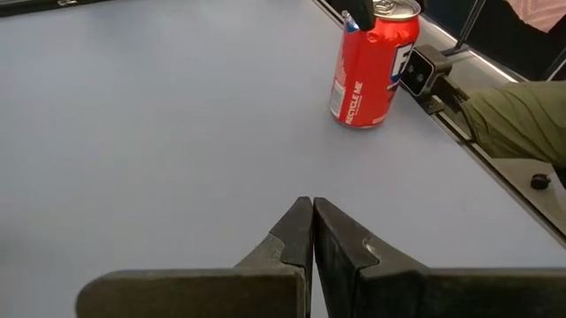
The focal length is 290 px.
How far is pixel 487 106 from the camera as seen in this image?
0.329 metres

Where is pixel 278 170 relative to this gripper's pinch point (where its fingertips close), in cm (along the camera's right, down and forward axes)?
(-1.8, -1.0, 17.5)

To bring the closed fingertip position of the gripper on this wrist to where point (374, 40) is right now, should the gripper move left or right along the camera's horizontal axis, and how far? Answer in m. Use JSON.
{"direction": "right", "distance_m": 0.064}

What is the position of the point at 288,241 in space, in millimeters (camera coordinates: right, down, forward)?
(1, 20, 70)

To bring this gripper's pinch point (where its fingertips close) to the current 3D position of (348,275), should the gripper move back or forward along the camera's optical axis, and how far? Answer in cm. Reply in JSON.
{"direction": "back", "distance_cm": 4.5}

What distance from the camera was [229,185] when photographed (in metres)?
0.274

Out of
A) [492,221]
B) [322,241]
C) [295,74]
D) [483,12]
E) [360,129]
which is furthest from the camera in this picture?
[483,12]

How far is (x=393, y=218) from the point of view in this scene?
250 millimetres

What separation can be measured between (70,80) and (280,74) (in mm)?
281

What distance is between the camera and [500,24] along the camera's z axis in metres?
1.634

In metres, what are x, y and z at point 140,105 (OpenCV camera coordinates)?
(-0.177, -0.068, 0.346)

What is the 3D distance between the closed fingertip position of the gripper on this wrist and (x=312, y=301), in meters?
0.129

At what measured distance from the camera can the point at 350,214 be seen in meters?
0.254

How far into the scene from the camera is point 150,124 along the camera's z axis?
325 mm

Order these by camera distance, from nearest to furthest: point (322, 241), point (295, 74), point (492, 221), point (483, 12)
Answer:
point (322, 241)
point (492, 221)
point (295, 74)
point (483, 12)

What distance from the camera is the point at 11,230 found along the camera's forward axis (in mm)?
246

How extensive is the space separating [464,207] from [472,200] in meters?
0.012

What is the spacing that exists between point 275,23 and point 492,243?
1.389 ft

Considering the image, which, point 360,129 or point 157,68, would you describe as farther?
point 157,68

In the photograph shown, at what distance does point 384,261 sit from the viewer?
0.198ft

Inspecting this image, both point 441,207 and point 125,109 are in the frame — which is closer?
point 441,207

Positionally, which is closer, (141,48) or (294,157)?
(294,157)

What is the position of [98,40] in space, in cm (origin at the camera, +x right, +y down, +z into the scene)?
(-29.1, -18.9, 44.0)

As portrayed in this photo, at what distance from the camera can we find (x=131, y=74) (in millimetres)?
386

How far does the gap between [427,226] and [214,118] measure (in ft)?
0.806

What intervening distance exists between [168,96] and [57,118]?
127 mm

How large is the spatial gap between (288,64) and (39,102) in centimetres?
31.9
